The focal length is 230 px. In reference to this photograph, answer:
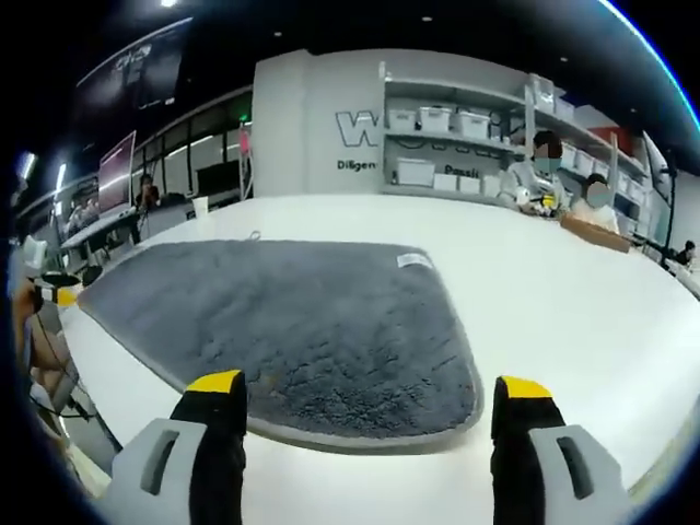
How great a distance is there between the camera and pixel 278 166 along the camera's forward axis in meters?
2.508

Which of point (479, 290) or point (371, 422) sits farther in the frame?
point (479, 290)

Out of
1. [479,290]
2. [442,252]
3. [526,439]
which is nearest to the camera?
[526,439]

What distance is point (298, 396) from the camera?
0.138 m

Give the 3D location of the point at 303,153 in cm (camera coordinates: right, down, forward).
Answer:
(-70.8, -141.6, 244.6)

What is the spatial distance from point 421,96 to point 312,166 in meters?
1.588

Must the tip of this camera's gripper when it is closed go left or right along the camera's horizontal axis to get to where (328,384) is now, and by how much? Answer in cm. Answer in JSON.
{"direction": "left", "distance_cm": 3.5}

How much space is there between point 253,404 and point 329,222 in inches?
19.79

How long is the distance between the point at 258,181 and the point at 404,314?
2.988m

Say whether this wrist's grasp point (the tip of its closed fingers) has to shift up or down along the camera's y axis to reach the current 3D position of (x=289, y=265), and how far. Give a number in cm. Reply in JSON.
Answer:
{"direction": "up", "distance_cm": 6.6}

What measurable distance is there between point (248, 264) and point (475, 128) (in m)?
2.267

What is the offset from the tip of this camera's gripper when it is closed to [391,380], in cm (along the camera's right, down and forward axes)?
(0.9, 2.2, 2.4)

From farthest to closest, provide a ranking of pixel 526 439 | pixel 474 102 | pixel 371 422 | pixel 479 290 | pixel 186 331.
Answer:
pixel 474 102 → pixel 479 290 → pixel 186 331 → pixel 371 422 → pixel 526 439

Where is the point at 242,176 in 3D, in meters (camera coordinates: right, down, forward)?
(-1.518, -1.204, 2.454)

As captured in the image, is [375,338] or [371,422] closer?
[371,422]

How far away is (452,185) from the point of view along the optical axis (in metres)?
2.116

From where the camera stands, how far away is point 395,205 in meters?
0.835

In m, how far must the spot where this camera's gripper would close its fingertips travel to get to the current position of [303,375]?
0.066

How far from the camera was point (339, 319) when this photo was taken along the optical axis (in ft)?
0.715

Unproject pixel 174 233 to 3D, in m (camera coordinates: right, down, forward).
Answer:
(-0.652, -0.134, 0.597)

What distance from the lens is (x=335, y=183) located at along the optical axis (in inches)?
106.54

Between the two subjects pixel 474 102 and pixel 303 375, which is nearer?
pixel 303 375

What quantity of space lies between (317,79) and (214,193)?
6.234ft

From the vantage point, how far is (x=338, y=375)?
0.515 feet

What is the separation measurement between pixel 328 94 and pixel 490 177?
212.9 cm

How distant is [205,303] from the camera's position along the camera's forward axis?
0.773 ft

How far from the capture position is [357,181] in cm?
267.5
